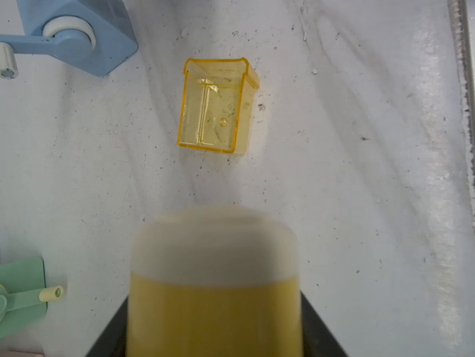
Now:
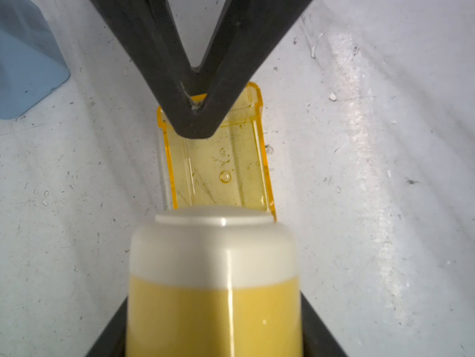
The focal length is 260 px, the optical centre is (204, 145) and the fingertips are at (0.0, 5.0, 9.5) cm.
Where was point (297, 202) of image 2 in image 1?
[276, 146]
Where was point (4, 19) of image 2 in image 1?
[102, 10]
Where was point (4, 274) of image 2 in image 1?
[89, 174]
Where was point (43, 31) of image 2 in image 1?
[124, 17]
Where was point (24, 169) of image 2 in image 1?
[105, 110]
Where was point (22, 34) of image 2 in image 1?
[111, 20]
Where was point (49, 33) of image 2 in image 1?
[127, 19]
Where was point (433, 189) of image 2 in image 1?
[379, 145]
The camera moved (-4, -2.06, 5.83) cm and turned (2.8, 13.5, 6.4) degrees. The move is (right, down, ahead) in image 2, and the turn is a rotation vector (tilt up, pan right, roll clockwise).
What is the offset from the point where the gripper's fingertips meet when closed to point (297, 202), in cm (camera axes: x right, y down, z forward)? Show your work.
In image 1: (276, 146)
Lens distortion: small
With the camera's turn undone = (276, 146) rotated by (-2.8, -13.5, -6.4) degrees = (213, 154)
Shift in x = 213 - 297 = -84 px
Pixels from centre = 213 - 204 = 9 px
Depth = (focal length · move right - pixels from centre · move ahead) / shift = (260 · (-4) - 9 · 5.83) / (-84) = (-1040 - 52.47) / (-84) = -1092.47 / (-84) = 13.0 cm
Right of the camera ≈ 4.6 cm
Down from the camera ≈ 2.7 cm
Offset = (right, down, depth) - fingertips = (4.6, 2.7, 13.0) - (0.0, 5.0, 9.5) = (4.6, -2.3, 3.5) cm
Between the fingers? no
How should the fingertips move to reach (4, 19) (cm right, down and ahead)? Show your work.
In image 1: (102, 10)
Lens distortion: small
With the camera's turn undone = (102, 10) rotated by (-2.8, -13.5, -6.4) degrees = (10, 25)
Shift in x = 10 - 4 = 6 px, too small to triangulate
Depth by eye ≈ 11.8 cm
Right of the camera ≈ -9.2 cm
Down from the camera ≈ -5.4 cm
Offset = (right, down, depth) - fingertips = (-9.2, -5.4, 11.8) - (0.0, 5.0, 9.5) = (-9.2, -10.4, 2.3) cm
Between the fingers? no
